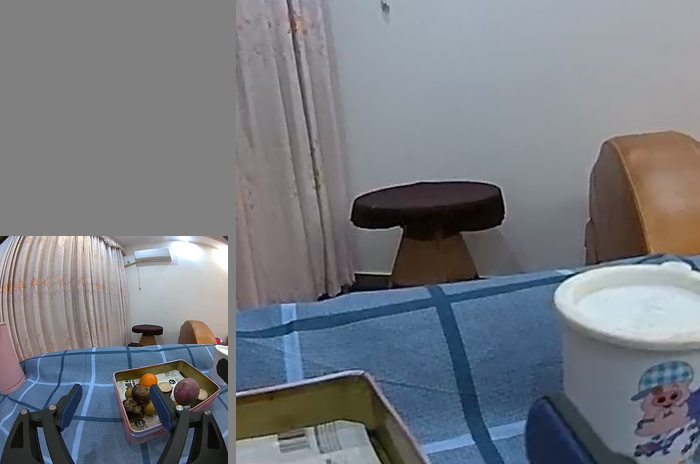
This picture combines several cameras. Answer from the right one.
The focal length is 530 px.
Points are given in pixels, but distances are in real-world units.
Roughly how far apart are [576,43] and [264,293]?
1.752 m

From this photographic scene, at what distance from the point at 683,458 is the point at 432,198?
1911 mm

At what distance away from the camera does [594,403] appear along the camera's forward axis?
23.4 cm

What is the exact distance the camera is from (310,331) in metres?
0.333

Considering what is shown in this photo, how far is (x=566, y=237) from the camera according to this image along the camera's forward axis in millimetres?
2546

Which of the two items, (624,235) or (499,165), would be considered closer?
(624,235)

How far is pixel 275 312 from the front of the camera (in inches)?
13.77

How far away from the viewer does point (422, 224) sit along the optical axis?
6.748ft

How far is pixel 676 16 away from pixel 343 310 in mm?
2336

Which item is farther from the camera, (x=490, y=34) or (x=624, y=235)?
(x=490, y=34)

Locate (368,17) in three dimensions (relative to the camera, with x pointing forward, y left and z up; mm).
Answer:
(2423, 440, 1052)

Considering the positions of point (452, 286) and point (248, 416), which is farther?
point (452, 286)

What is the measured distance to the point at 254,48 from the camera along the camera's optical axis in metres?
1.912

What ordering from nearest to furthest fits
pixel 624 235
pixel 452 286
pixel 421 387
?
pixel 421 387 → pixel 452 286 → pixel 624 235

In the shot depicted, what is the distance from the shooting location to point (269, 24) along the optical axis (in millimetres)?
1984

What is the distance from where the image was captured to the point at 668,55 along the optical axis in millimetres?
2218

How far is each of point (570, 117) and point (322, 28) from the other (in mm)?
1230

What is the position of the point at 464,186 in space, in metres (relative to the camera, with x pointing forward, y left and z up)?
(2.281, 0.011, 0.193)

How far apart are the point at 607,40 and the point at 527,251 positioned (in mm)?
1070

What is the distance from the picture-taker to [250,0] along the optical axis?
1.856 metres

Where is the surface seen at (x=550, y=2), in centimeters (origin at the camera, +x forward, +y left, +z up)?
(226.4, -43.2, 102.5)

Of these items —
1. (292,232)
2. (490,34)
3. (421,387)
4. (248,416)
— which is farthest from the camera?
(490,34)

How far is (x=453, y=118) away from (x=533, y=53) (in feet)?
1.641
